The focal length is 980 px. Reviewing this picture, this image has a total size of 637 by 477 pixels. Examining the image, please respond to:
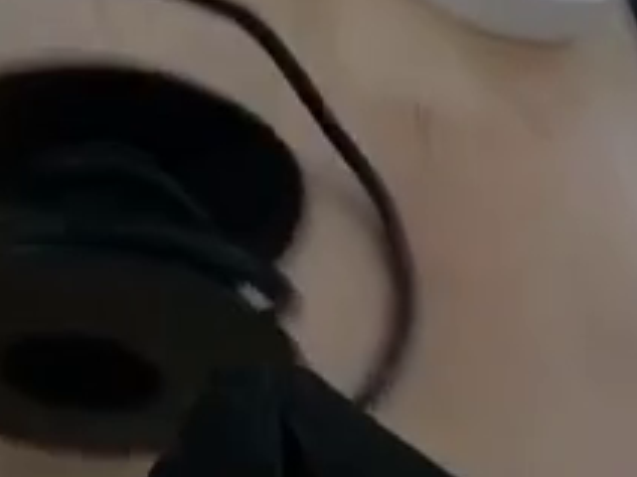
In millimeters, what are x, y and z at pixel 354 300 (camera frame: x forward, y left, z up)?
(227, -8, -14)

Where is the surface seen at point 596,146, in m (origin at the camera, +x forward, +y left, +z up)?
(0.293, -0.078, 0.026)

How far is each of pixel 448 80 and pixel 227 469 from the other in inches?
8.44

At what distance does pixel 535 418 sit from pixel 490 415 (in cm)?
1.3

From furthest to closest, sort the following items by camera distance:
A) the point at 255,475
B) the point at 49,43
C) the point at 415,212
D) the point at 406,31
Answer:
1. the point at 406,31
2. the point at 415,212
3. the point at 49,43
4. the point at 255,475

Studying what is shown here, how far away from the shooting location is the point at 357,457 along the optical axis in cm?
8.1

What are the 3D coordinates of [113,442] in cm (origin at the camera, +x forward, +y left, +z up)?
(16.0, 3.4, -3.4)

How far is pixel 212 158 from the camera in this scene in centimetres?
15.2

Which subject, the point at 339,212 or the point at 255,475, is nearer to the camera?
the point at 255,475

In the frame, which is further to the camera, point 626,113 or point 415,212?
point 626,113

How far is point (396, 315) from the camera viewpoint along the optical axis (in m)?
0.23

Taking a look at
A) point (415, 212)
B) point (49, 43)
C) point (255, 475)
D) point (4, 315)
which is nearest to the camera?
point (255, 475)

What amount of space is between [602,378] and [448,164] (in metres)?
0.07

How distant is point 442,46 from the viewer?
0.931 ft

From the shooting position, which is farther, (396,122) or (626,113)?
(626,113)

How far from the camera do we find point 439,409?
22.3 centimetres

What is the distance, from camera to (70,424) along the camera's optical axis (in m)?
0.16

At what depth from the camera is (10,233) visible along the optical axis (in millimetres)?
133

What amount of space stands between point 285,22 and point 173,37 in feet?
0.11

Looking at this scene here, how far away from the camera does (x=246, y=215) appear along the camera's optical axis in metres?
0.16

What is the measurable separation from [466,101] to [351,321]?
8.4 cm

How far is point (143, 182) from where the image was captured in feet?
0.48

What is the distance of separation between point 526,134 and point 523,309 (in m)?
0.06
